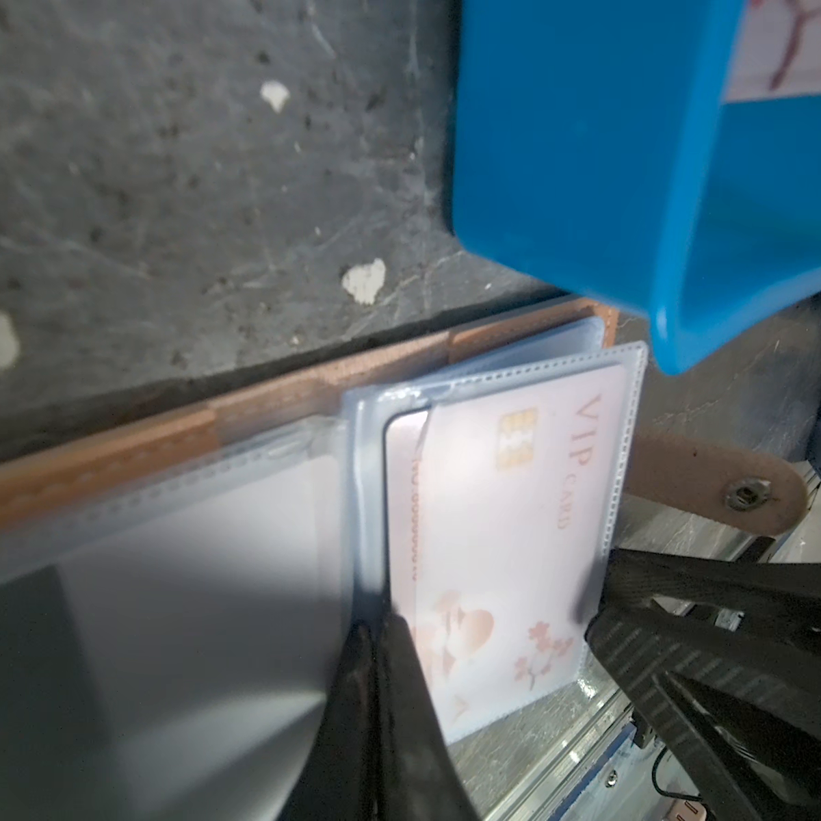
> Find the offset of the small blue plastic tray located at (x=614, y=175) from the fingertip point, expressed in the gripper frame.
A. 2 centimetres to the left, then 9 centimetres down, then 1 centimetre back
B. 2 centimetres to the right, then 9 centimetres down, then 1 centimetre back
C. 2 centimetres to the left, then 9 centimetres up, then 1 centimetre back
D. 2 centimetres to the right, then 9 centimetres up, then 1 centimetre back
D.
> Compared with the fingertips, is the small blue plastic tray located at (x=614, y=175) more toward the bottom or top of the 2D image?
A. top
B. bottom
A.
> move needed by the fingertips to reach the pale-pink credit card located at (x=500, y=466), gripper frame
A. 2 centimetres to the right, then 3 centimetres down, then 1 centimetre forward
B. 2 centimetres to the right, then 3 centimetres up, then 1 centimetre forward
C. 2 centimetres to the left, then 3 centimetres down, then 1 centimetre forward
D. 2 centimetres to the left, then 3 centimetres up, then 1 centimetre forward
B.
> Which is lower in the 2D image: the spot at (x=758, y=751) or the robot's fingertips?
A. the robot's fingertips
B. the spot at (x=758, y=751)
B.
